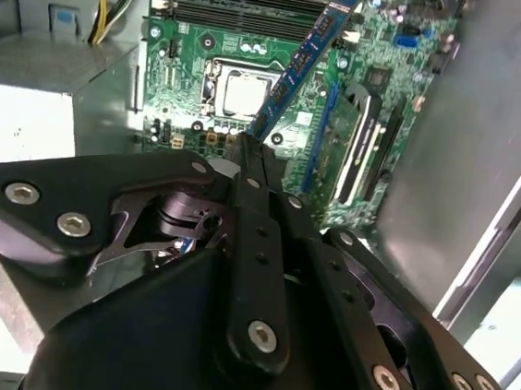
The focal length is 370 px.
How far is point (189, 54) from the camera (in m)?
0.306
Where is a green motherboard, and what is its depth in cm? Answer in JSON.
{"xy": [228, 25], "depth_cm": 29.0}
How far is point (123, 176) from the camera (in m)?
0.095
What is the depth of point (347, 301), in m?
0.084
